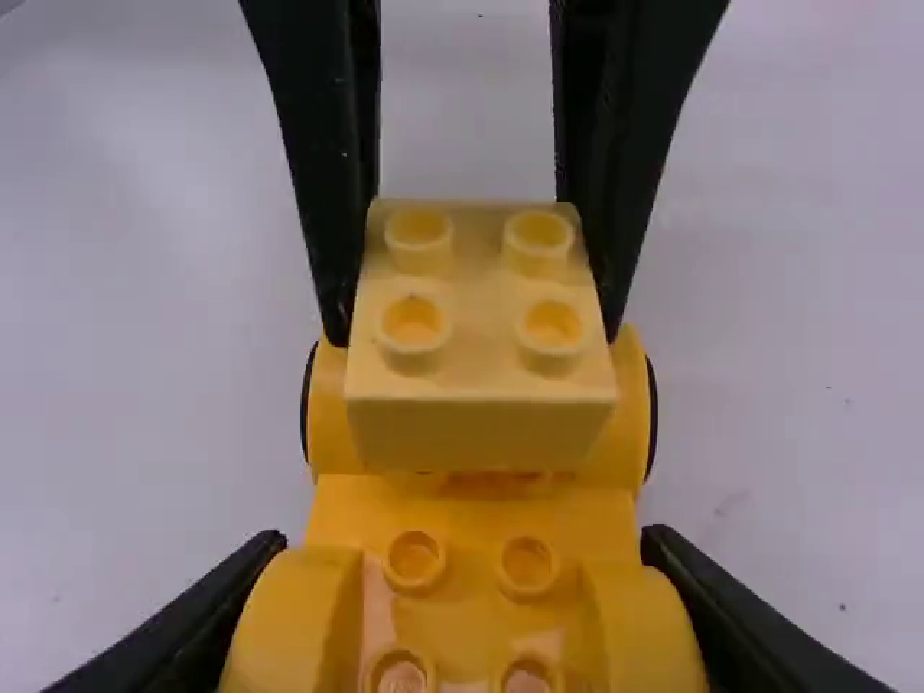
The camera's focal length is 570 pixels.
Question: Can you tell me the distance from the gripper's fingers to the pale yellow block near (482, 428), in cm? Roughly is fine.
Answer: My estimate: 4 centimeters.

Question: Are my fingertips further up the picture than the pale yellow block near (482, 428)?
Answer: No.

